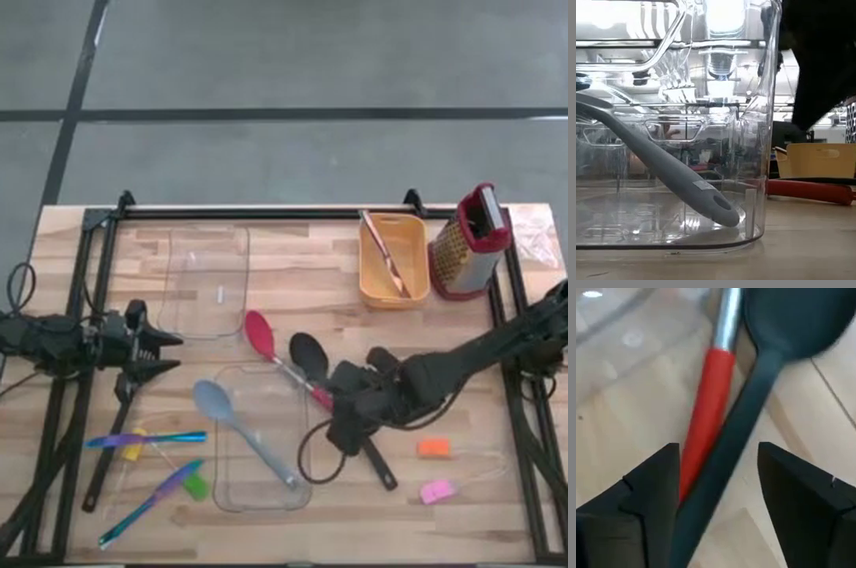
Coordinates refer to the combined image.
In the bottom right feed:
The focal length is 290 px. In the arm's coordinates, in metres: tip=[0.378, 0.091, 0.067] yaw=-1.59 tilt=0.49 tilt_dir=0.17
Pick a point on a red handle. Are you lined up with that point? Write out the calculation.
Red handle: at (707, 403)
Where the gripper would land: (726, 452)
Error right in the picture ≈ -0.012 m
Error up in the picture ≈ 0.030 m
Picture right, in the arm's axes = (cos(yaw), sin(yaw)) = (cos(-1.59), sin(-1.59)) = (-0.019, -1.000)
Picture up, in the arm's axes = (-sin(yaw), cos(yaw)) = (1.000, -0.019)
Move = error right * picture right + error up * picture up = -0.012 * (-0.019, -1.000) + 0.030 * (1.000, -0.019) = (0.030, 0.011) m
Target = tip + move = (0.378, 0.091) + (0.030, 0.011) = (0.408, 0.102) m
Length of the move = sqrt(0.030^2 + 0.011^2) = 0.032 m
Lined up (within 0.02 m)? 0.032 >= 0.02, so no
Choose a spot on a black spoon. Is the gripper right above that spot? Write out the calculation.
Black spoon: at (804, 292)
Where the gripper would land: (726, 452)
Error right in the picture ≈ 0.051 m
Error up in the picture ≈ 0.102 m
Picture right, in the arm's axes = (cos(yaw), sin(yaw)) = (cos(-1.59), sin(-1.59)) = (-0.019, -1.000)
Picture up, in the arm's axes = (-sin(yaw), cos(yaw)) = (1.000, -0.019)
Move = error right * picture right + error up * picture up = 0.051 * (-0.019, -1.000) + 0.102 * (1.000, -0.019) = (0.101, -0.053) m
Target = tip + move = (0.378, 0.091) + (0.101, -0.053) = (0.479, 0.038) m
Length of the move = sqrt(0.101^2 + (-0.053)^2) = 0.114 m
Lined up (within 0.02 m)? 0.114 >= 0.02, so no
